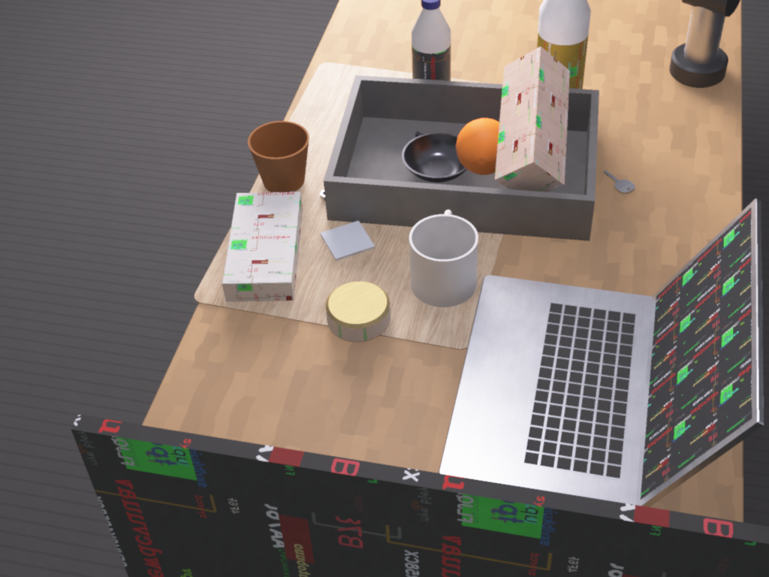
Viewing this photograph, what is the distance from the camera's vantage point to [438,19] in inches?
66.43

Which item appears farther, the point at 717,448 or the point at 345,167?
the point at 345,167

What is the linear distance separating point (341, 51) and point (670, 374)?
90.5cm

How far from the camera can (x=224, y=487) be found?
1.220 meters

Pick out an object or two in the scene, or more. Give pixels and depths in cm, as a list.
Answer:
- bottle (431, 43): 169.8 cm
- key (621, 184): 165.5 cm

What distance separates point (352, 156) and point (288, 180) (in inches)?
5.02

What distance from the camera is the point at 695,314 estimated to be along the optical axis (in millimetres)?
1335

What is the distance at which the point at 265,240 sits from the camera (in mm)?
1548

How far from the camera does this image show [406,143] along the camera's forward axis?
1740 mm

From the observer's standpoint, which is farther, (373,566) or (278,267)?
(278,267)

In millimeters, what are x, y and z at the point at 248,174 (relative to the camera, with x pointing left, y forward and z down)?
(324, 2651, -272)

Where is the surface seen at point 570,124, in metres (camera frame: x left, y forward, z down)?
(-0.291, 1.740, -0.257)

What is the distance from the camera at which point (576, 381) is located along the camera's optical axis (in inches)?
54.30

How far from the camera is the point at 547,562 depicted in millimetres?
1185

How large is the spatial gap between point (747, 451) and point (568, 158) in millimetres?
714

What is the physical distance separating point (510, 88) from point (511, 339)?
39.7 cm

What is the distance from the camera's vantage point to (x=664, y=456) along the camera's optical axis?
124.0 centimetres
